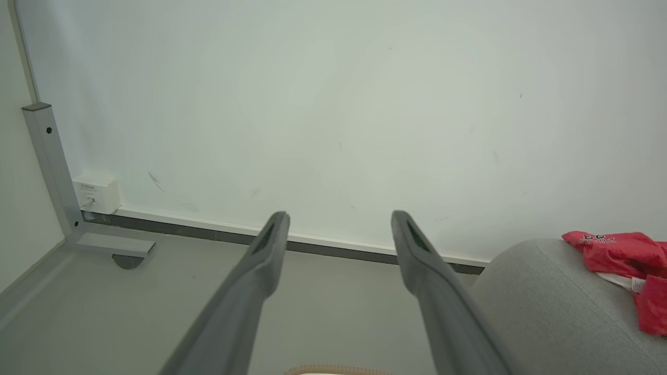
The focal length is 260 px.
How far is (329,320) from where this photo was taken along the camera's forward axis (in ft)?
2.096

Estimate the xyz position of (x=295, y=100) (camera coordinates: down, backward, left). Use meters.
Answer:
(-0.229, -0.586, 0.090)

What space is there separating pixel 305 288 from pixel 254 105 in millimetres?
493

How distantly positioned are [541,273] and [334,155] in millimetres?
519

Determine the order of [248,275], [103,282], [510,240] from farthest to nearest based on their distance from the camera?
[510,240]
[103,282]
[248,275]

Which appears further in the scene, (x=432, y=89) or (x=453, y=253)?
(x=453, y=253)

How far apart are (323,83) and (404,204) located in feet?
1.319

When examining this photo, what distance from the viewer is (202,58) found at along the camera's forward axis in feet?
1.744

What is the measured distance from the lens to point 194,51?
1.716 ft

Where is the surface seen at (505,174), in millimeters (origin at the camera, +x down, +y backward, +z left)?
(-73, -718, -491)

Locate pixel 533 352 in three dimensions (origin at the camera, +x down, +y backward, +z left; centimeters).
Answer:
(29.0, -46.0, -37.6)

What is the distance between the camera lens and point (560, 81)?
0.594 meters

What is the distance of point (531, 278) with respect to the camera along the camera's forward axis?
1.659 feet

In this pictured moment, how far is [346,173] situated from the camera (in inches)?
27.12

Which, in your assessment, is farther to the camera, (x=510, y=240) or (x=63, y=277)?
(x=510, y=240)

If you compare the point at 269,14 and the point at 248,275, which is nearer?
the point at 248,275

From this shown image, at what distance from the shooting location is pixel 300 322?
61.6cm

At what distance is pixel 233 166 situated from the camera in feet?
2.158

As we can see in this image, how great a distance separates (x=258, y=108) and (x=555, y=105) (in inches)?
29.24

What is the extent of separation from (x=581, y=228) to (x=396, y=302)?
0.709m

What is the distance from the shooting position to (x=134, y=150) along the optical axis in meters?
0.619

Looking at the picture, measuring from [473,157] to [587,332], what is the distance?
44.6 centimetres

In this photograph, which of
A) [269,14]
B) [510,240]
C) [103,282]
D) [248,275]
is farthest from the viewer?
[510,240]
